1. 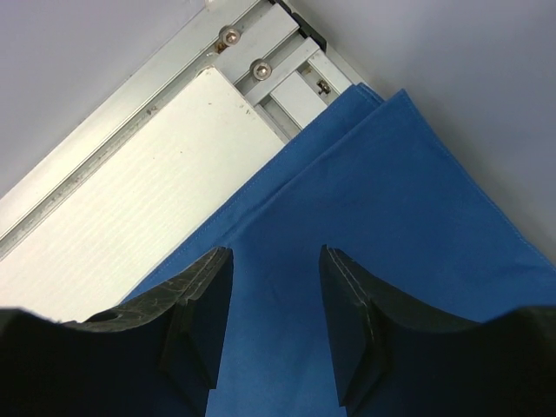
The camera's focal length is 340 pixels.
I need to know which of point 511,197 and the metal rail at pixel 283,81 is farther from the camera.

the metal rail at pixel 283,81

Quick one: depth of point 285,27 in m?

0.198m

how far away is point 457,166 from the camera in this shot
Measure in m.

0.171m

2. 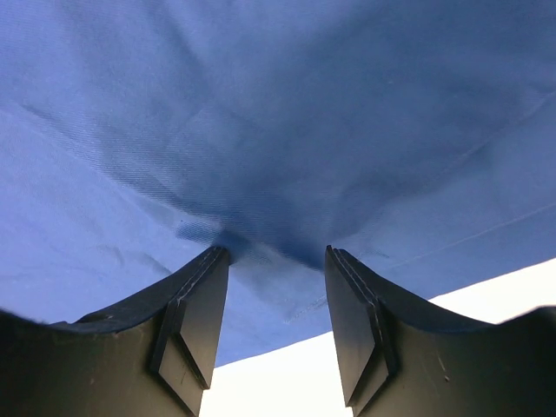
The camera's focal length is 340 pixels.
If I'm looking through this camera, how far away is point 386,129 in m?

0.137m

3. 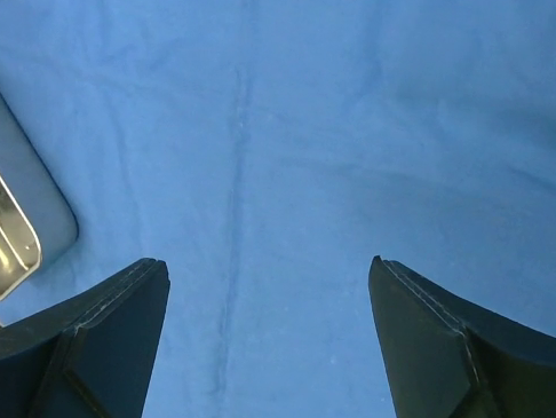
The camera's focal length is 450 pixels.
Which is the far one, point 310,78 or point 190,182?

point 190,182

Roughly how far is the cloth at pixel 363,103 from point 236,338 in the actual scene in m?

0.205m

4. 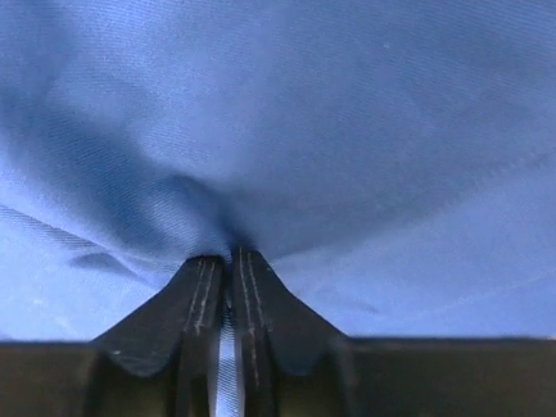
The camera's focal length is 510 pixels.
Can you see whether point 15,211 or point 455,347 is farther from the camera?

point 15,211

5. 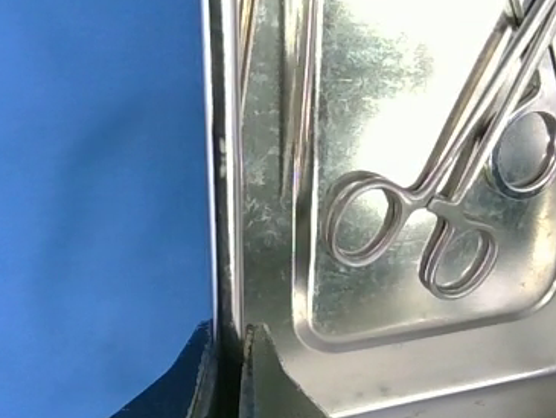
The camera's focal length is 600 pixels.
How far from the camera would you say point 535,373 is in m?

0.224m

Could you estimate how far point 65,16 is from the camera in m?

0.192m

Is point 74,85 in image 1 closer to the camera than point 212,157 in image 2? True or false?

false

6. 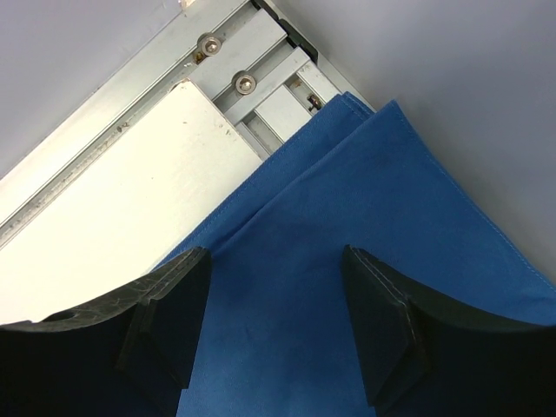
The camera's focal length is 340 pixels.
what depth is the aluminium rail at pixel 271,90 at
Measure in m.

0.180m

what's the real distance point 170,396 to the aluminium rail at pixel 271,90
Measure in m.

0.145m

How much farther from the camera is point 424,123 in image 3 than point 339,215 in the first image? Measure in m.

0.042m

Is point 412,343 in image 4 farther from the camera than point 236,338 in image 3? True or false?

false

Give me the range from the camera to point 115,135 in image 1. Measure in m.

0.201m

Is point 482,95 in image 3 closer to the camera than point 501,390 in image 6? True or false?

false

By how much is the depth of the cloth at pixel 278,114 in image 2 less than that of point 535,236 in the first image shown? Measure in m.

0.030m

